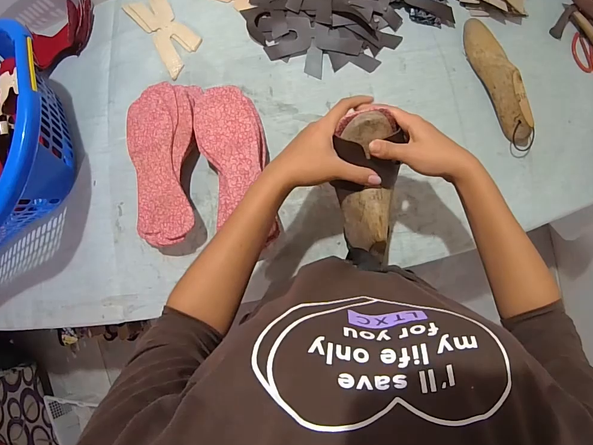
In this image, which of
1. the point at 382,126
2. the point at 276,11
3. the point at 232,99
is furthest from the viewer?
the point at 276,11

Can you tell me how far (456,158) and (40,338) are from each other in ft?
5.407

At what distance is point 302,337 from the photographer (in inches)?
8.80

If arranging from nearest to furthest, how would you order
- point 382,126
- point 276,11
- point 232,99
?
point 382,126 → point 232,99 → point 276,11

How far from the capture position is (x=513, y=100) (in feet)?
1.709

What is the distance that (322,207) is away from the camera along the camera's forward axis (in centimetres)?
58.8

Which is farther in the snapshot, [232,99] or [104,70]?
[104,70]

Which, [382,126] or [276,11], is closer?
[382,126]

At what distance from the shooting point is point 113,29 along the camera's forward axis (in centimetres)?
64.5

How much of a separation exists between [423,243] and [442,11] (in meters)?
0.437

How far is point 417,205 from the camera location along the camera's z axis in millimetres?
575

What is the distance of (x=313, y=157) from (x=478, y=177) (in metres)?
0.179

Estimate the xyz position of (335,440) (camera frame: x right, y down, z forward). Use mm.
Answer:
(18, 115, 169)

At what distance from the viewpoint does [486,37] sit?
1.815 feet

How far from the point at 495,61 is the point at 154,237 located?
0.632 m

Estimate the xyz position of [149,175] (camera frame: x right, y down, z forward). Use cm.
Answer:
(-23.3, -6.7, 54.7)

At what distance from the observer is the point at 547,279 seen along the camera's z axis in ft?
1.068

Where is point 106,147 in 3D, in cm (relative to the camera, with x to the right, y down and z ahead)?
(-36.2, -12.8, 62.2)

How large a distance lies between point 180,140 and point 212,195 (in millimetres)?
105

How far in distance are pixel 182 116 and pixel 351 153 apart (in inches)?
11.87

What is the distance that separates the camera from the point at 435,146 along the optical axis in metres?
0.369

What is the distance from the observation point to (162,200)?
0.540 metres

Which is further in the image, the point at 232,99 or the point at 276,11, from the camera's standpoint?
the point at 276,11
